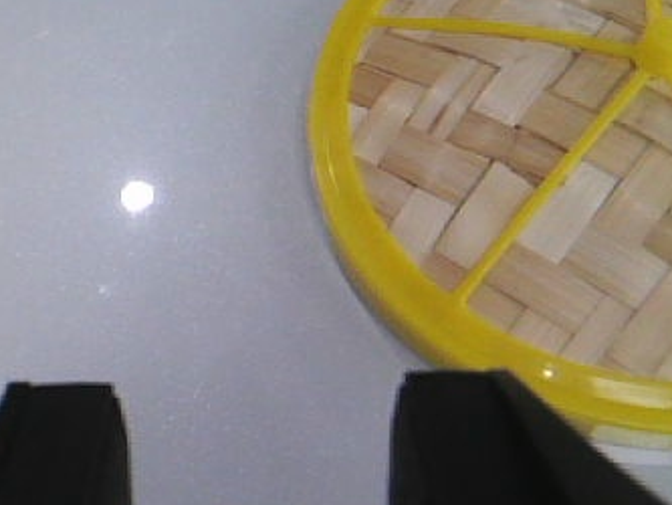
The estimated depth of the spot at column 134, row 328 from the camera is thirty-three centimetres.
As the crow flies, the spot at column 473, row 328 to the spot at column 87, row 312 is thirteen centimetres.
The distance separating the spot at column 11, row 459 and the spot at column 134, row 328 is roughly twenty-four centimetres.
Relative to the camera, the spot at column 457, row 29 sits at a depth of thirty-four centimetres.
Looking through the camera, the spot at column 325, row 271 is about thirty-four centimetres away.
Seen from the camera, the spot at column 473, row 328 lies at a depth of thirty centimetres.
